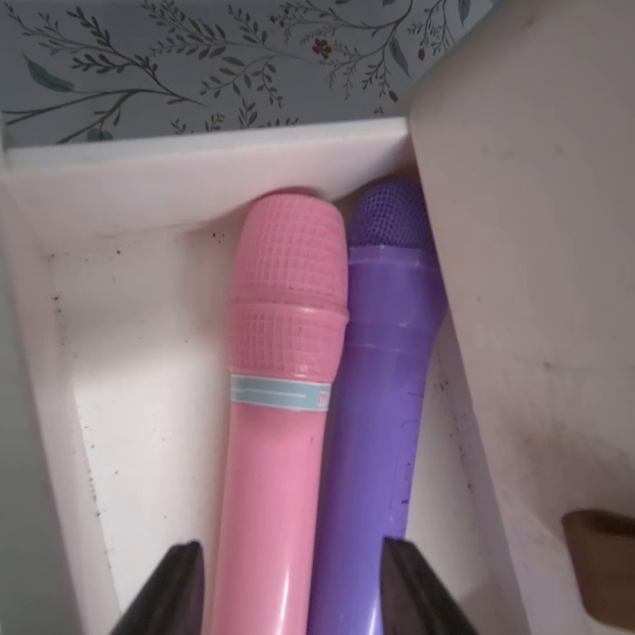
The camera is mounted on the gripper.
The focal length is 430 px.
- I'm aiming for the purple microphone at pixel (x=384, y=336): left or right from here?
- right
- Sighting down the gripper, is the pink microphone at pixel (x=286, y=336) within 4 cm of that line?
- yes
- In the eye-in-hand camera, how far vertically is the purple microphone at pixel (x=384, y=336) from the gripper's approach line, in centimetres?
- 1.3 cm up
